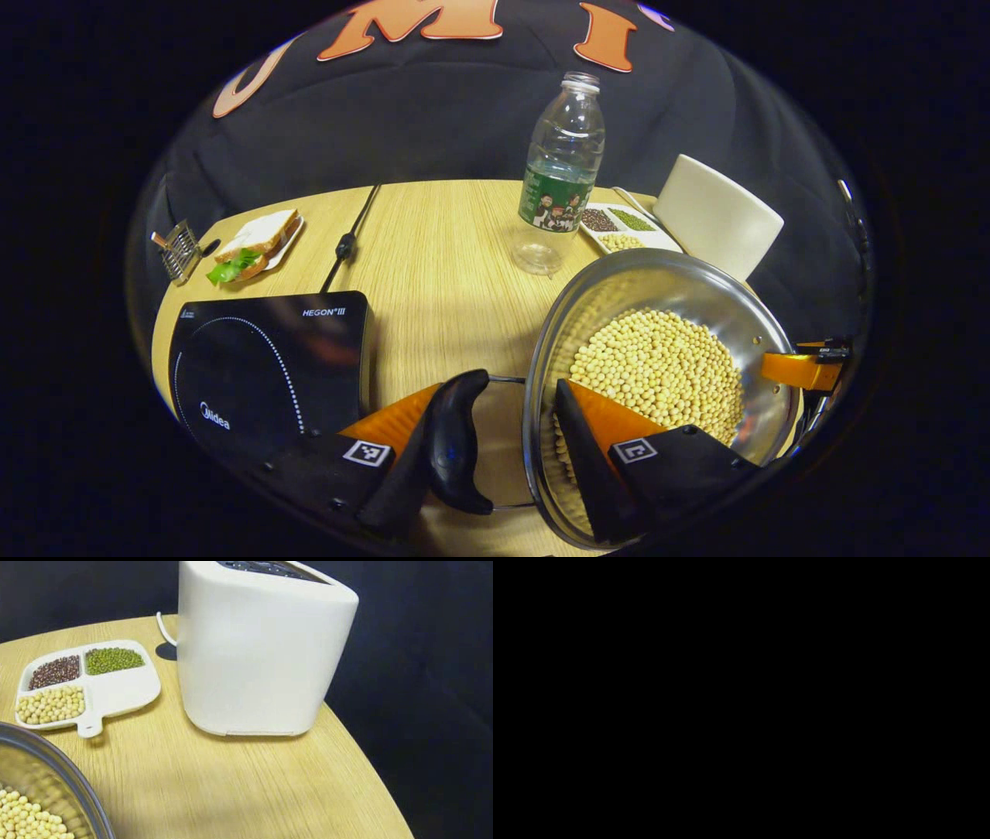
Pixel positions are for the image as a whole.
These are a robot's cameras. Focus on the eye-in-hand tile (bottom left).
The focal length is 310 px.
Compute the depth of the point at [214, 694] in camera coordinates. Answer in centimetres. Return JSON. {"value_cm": 24}
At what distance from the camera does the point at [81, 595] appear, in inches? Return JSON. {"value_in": 20}
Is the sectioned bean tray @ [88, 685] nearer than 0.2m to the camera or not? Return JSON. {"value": false}
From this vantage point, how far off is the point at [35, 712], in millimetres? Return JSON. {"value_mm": 245}
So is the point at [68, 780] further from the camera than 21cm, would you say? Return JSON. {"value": false}
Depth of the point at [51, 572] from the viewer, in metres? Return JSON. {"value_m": 0.45}
